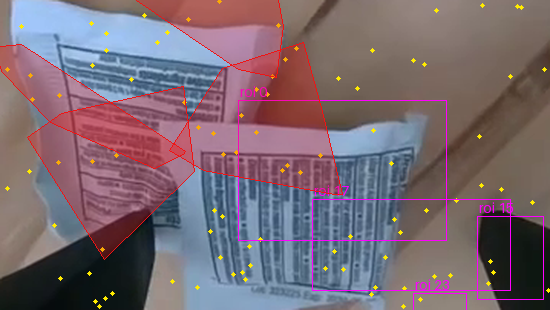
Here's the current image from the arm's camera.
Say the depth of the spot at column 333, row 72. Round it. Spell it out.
four inches
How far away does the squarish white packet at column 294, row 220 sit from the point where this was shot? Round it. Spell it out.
four inches
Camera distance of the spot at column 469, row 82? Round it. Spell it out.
four inches
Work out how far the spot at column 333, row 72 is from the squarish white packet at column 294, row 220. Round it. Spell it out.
one inch
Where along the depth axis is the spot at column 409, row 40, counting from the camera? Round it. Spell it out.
four inches
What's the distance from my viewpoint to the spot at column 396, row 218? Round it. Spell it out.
four inches
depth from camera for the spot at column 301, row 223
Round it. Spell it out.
four inches
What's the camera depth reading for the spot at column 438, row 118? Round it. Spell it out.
four inches
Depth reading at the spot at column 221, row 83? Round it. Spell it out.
four inches
